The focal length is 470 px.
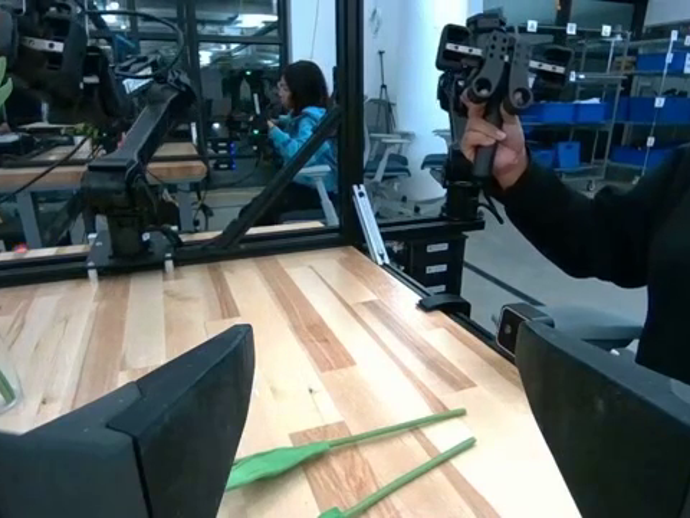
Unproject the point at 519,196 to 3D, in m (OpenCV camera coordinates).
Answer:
(0.218, -0.078, 0.580)

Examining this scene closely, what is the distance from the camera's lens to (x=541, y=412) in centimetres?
9.5

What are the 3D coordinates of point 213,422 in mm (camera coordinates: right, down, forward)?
(-23, 29, 82)

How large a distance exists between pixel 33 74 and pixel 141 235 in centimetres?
29.9

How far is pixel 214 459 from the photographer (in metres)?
0.083

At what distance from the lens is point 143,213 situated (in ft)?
2.324

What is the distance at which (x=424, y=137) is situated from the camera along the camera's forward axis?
159.09 inches

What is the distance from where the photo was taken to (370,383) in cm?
44.5

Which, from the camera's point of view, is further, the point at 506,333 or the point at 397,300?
the point at 397,300

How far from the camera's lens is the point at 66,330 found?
21.94 inches

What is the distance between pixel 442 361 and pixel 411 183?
367.4 cm

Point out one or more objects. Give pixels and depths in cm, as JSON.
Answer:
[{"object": "dark sleeve", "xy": [633, 216], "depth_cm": 56.2}]

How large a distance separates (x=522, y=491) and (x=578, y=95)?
4990mm

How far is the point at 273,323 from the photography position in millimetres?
567

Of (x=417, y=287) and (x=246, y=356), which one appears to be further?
(x=417, y=287)

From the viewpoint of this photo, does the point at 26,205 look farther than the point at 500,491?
Yes

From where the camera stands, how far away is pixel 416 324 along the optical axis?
21.99 inches

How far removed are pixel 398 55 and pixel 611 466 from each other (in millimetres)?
4340
